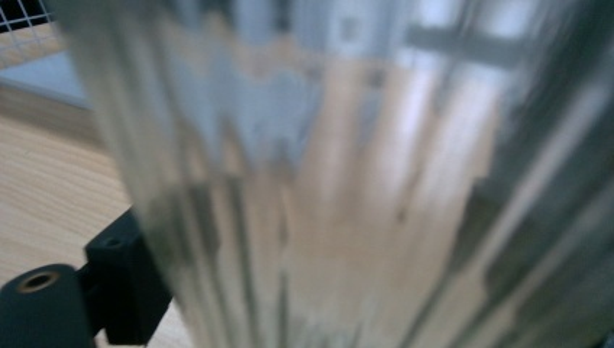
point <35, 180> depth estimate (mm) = 258
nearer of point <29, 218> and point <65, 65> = point <29, 218>
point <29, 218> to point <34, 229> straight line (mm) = 15
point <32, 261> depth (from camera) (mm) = 201
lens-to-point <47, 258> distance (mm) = 203
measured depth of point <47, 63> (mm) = 416
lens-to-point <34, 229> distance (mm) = 220
